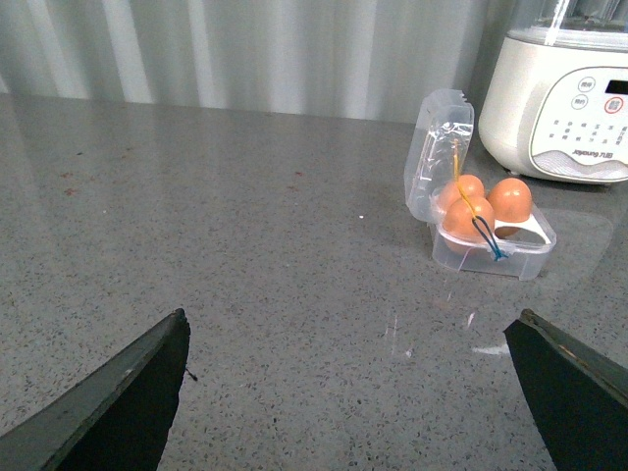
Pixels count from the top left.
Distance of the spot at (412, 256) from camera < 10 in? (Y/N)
N
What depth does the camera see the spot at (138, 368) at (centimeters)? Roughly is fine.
~8 cm
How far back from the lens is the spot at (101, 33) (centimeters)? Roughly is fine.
~71 cm
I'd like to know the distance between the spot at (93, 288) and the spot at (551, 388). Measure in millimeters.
~312 mm
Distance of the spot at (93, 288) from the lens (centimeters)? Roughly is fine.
~30 cm
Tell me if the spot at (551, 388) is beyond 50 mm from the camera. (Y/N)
Y
